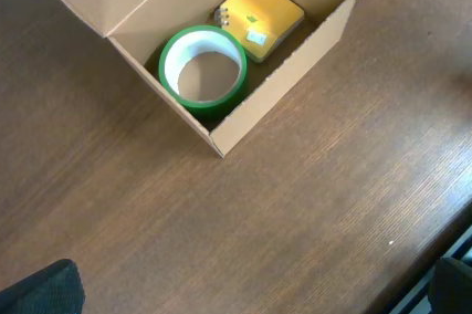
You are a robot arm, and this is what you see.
Question: find the forward offset of the green tape roll from the fingertips along the gripper's axis
(Unit: centimetres)
Answer: 32.8

Question: aligned with the green tape roll within 4.2 centimeters?
Answer: no

